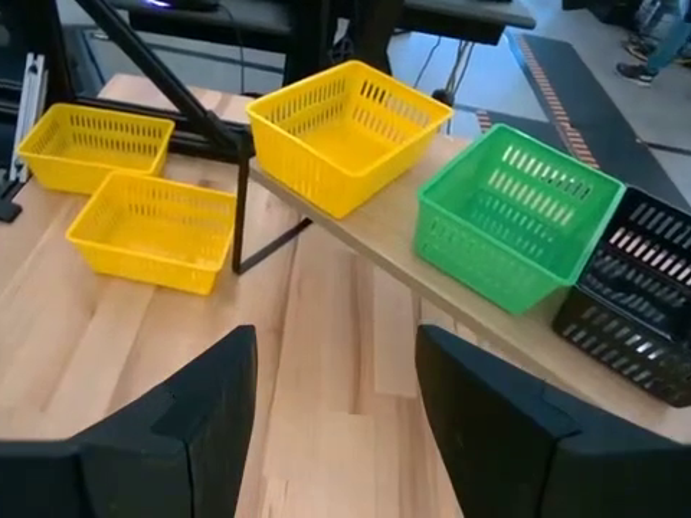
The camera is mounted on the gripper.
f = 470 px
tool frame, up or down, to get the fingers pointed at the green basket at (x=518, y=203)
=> down
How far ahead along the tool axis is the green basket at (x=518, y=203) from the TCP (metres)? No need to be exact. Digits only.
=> 0.31
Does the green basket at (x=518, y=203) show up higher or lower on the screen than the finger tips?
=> higher
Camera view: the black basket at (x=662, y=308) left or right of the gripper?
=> right
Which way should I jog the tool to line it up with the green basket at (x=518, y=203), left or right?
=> right
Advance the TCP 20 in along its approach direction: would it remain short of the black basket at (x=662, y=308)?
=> nope
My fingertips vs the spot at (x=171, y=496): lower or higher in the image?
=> higher
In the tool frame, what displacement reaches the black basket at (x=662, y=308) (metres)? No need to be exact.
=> 0.29 right, 0.12 down, 0.25 forward
